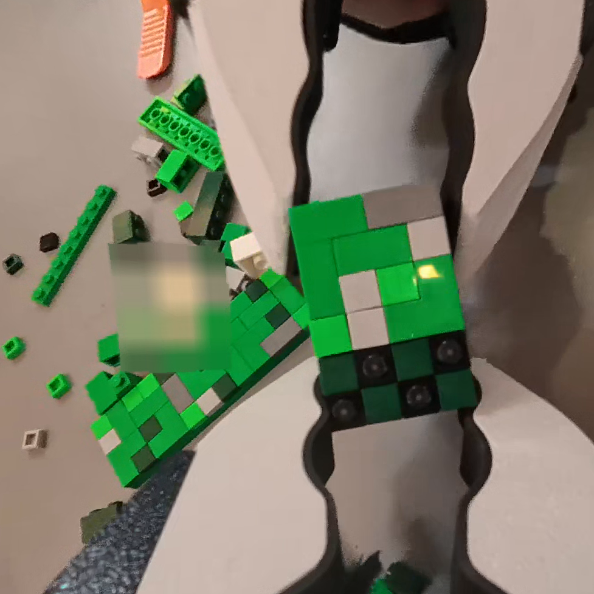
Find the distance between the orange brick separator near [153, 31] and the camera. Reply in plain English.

The range from the camera to the orange brick separator near [153, 31] is 31.1 cm.

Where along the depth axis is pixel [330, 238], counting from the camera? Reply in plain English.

Pixel [330, 238] is at a depth of 10.8 cm.

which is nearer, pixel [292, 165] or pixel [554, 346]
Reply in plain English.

Of pixel [554, 346] and pixel [292, 165], the one nearer the lens is pixel [292, 165].

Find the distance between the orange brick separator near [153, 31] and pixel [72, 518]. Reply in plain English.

Going straight from the orange brick separator near [153, 31] to pixel [72, 518] covers 24.7 cm.

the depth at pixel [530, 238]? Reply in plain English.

The distance between the lens and pixel [530, 238] is 16.9 cm.

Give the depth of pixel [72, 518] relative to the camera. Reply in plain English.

From where the picture was taken, pixel [72, 518] is about 19.6 cm away.

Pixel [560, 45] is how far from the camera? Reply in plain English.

Relative to the camera, pixel [560, 45] sits at a depth of 10.6 cm.

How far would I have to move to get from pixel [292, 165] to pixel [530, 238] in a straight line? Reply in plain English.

As the crow flies, pixel [292, 165] to pixel [530, 238] is 9.9 cm.

